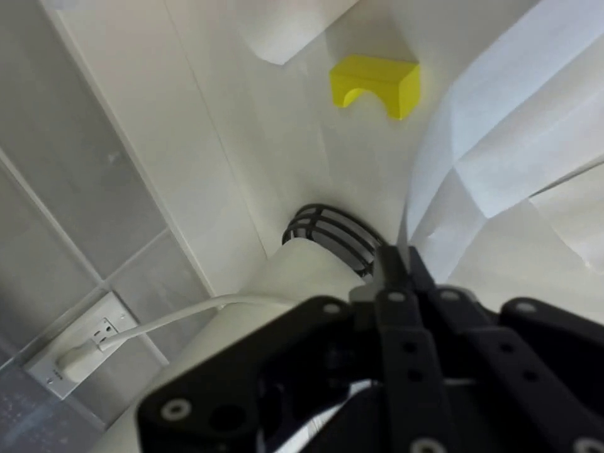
Work out how far the surface at (247, 398) is from the camera's viewpoint. Answer in mm. Reply in plain English. Answer: I'd estimate 91 millimeters.
Work out how far the surface at (367, 418) is from the camera's viewpoint. Answer in mm. Reply in plain English. Answer: I'd estimate 85 millimeters.
Work out how far the surface at (108, 278) is from the camera's viewpoint. Answer in mm. Reply in plain English. Answer: I'd estimate 531 millimeters.
Work out how far the surface at (58, 345) is from the camera's viewpoint. Answer in mm. Reply in plain English. Answer: I'd estimate 507 millimeters.
Work out how far the surface at (453, 53) is from the camera's viewpoint. Answer in mm. Reply in plain English. Answer: I'd estimate 308 millimeters.
Work out how far the surface at (414, 108) is from the camera's viewpoint. Answer in mm. Reply in plain English. Answer: I'd estimate 356 millimeters.
The surface at (243, 369) is how far from the camera? Answer in mm. Reply in plain English. Answer: Estimated at 97 millimeters.
Find the distance between the surface at (58, 345) and the surface at (367, 418). Answer in mm. Reply in plain English. Answer: Approximately 513 millimeters.
